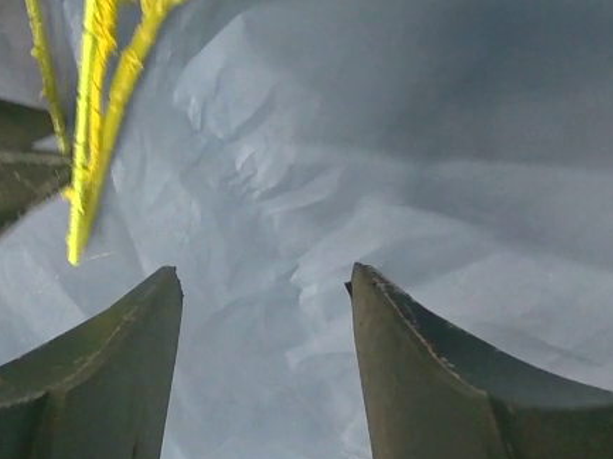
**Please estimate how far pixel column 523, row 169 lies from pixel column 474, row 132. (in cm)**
Somewhere around 1.6cm.

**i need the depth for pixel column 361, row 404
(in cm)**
I'd estimate 23.4cm.

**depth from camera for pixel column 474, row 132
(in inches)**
Roughly 6.1in.

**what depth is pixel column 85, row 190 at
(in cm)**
Around 24.2cm.

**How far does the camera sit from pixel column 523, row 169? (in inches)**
Close to 6.1in.

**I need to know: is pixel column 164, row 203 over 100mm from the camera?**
Yes

